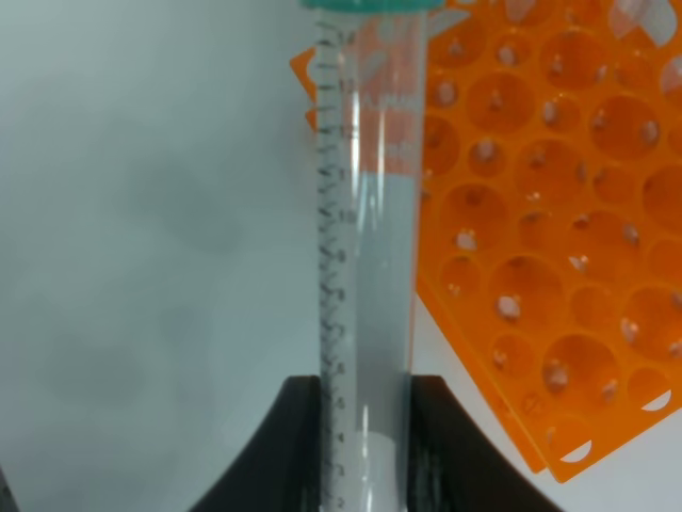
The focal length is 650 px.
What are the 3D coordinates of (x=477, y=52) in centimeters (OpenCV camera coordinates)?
(6.3, -9.5, 30.5)

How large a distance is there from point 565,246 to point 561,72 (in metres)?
0.086

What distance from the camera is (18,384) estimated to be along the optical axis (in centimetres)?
31.3

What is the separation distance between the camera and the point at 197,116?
342 mm

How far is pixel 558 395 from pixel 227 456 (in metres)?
0.151

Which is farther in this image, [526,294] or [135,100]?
[135,100]

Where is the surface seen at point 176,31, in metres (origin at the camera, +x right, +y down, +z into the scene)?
(-0.090, -0.121, 0.352)

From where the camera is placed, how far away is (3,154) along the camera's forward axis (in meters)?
0.338

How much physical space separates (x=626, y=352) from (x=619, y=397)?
1.9cm

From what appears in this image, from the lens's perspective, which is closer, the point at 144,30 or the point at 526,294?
the point at 526,294

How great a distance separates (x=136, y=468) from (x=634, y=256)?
0.244 meters

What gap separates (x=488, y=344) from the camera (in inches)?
10.77

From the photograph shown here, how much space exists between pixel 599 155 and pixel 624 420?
116 mm

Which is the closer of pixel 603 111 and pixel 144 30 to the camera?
pixel 603 111

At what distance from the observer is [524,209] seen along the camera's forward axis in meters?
0.290

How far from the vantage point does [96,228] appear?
0.329 m

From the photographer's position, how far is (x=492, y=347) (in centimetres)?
27.3

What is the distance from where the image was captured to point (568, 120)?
0.995 feet

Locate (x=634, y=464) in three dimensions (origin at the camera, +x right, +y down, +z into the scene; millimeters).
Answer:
(133, 95, 299)

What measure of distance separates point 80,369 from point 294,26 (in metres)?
0.208

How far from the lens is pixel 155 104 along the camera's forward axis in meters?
0.343
